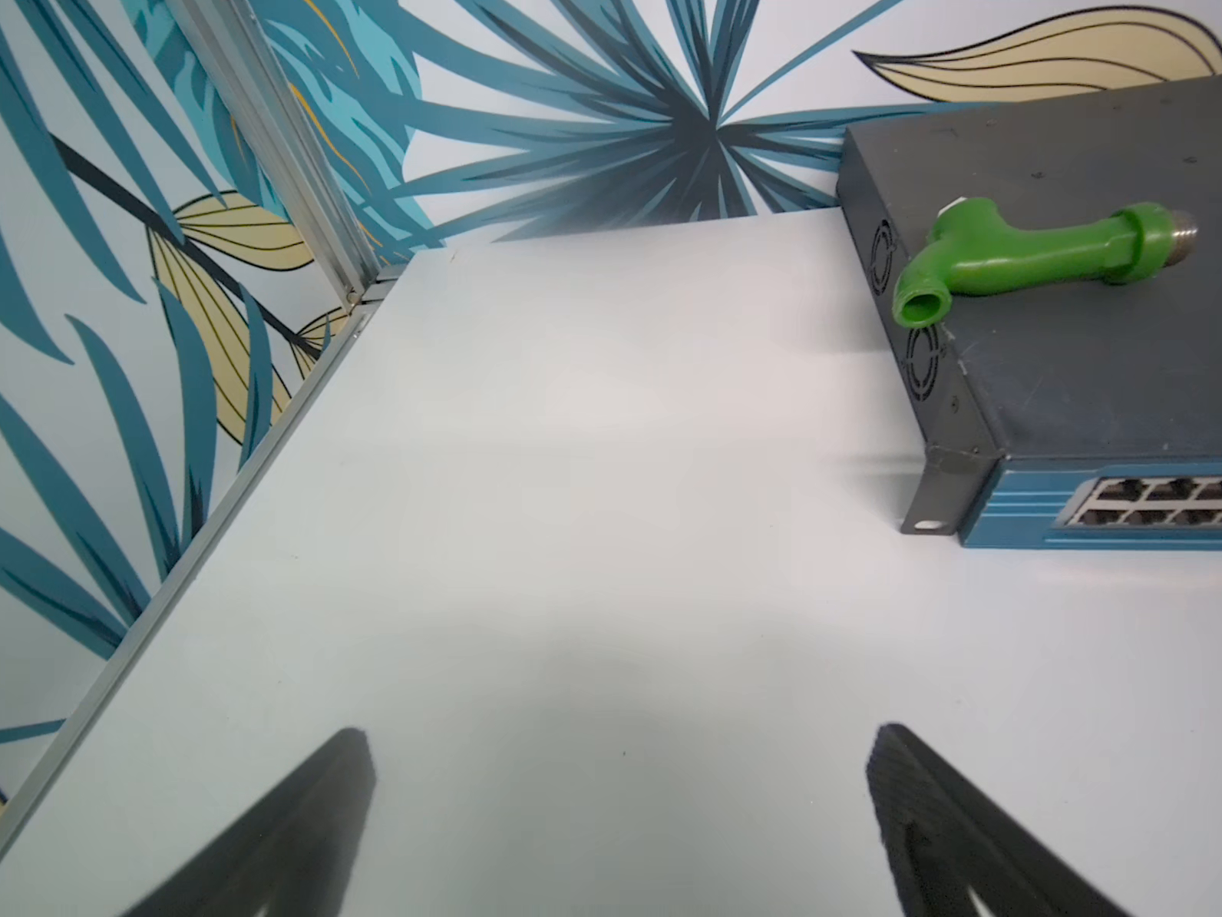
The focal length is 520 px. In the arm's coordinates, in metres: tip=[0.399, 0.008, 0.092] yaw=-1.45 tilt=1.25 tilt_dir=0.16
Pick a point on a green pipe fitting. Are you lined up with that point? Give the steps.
Green pipe fitting: at (980, 256)
Where the gripper would land, going straight down: (650, 841)
Offset right in the picture ~ 0.145 m
Offset up in the picture ~ 0.167 m
Picture right, in the arm's axes = (cos(yaw), sin(yaw)) = (cos(-1.45), sin(-1.45)) = (0.121, -0.993)
Picture up, in the arm's axes = (-sin(yaw), cos(yaw)) = (0.993, 0.121)
Move = offset right * picture right + offset up * picture up = 0.145 * (0.121, -0.993) + 0.167 * (0.993, 0.121) = (0.183, -0.124) m
New position = tip + move = (0.399, 0.008) + (0.183, -0.124) = (0.582, -0.116) m
Distance to move = sqrt(0.183**2 + (-0.124)**2) = 0.221 m
Lined up (within 0.02 m)? 0.221 >= 0.02, so no
